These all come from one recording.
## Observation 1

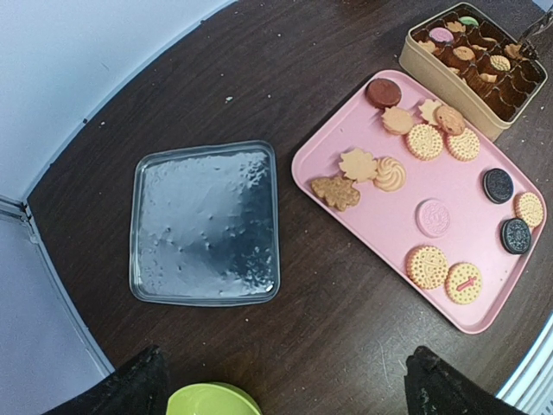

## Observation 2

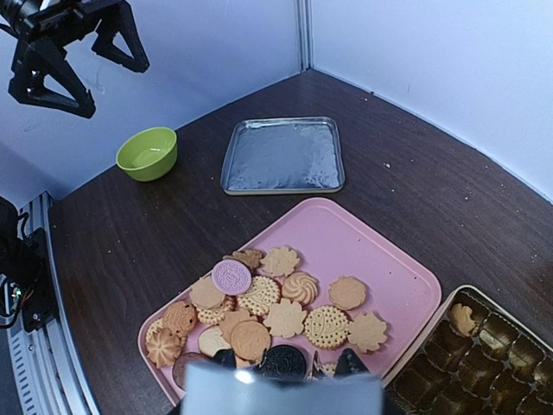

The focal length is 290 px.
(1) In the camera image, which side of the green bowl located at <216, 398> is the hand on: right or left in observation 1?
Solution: right
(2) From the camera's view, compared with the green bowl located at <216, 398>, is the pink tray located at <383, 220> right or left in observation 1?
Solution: right
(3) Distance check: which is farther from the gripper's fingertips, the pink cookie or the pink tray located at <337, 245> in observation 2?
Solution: pink tray
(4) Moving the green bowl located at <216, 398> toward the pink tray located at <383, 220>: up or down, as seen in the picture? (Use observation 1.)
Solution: up
